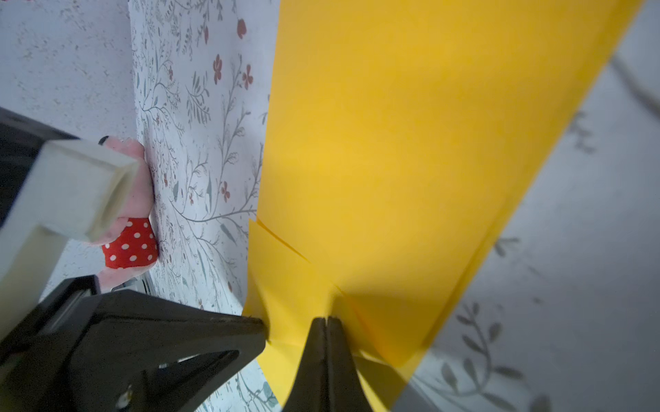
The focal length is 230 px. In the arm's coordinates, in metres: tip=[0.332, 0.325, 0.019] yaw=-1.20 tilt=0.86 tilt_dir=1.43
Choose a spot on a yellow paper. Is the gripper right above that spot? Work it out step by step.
Yellow paper: at (425, 96)
Going straight down, the gripper lands at: (334, 326)
Offset right in the picture ≈ 0.037 m
Offset up in the picture ≈ 0.079 m
Picture right, in the arm's axes = (cos(yaw), sin(yaw)) = (cos(-1.20), sin(-1.20)) = (0.362, -0.932)
Picture up, in the arm's axes = (-sin(yaw), cos(yaw)) = (0.932, 0.362)
Move = offset right × picture right + offset up × picture up = 0.037 × (0.362, -0.932) + 0.079 × (0.932, 0.362) = (0.087, -0.006) m
Goal = tip + move = (0.332, 0.325) + (0.087, -0.006) = (0.419, 0.319) m
Distance to move = √(0.087² + (-0.006)²) = 0.087 m
Lined up (within 0.02 m)? 0.087 ≥ 0.02, so no
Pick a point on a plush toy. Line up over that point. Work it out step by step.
Plush toy: at (129, 245)
Going straight down, the gripper lands at: (334, 326)
Offset right in the picture ≈ -0.373 m
Offset up in the picture ≈ -0.032 m, after correcting for the viewing angle (in raw pixels, the point is above the landing spot)
Picture right, in the arm's axes = (cos(yaw), sin(yaw)) = (cos(-1.20), sin(-1.20)) = (0.362, -0.932)
Picture up, in the arm's axes = (-sin(yaw), cos(yaw)) = (0.932, 0.362)
Move = offset right × picture right + offset up × picture up = -0.373 × (0.362, -0.932) + (-0.032) × (0.932, 0.362) = (-0.165, 0.336) m
Goal = tip + move = (0.332, 0.325) + (-0.165, 0.336) = (0.167, 0.661) m
Distance to move = √((-0.165)² + 0.336²) = 0.374 m
Lined up already (within 0.02 m)? 0.374 ≥ 0.02, so no
